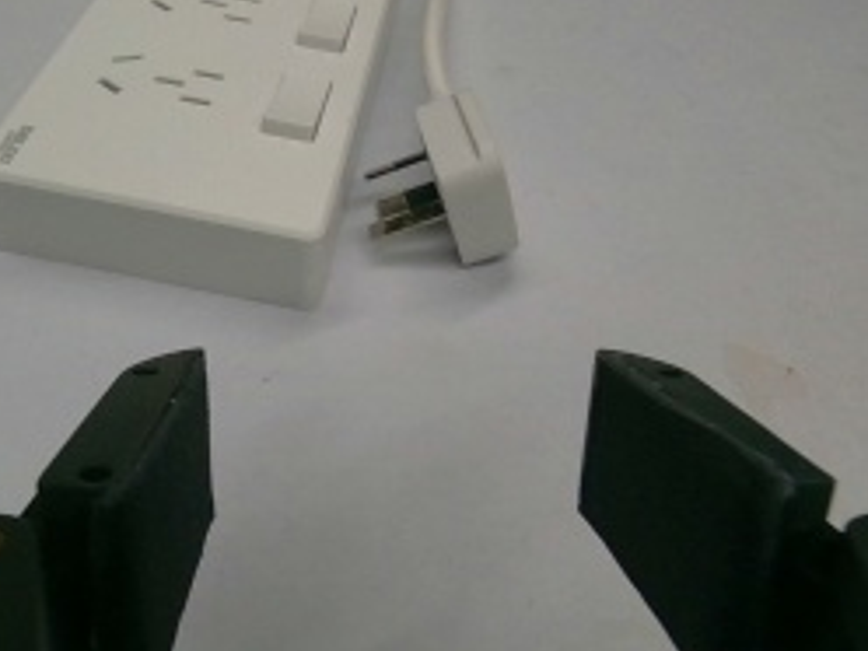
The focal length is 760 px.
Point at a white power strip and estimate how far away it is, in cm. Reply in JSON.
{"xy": [162, 166], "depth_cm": 18.6}
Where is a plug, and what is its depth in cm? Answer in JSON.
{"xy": [467, 197], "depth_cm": 18.8}
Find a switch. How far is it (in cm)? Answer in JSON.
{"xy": [295, 110], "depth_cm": 19.9}
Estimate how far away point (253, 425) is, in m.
0.173
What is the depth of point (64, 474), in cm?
7.6
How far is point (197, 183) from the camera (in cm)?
18.3
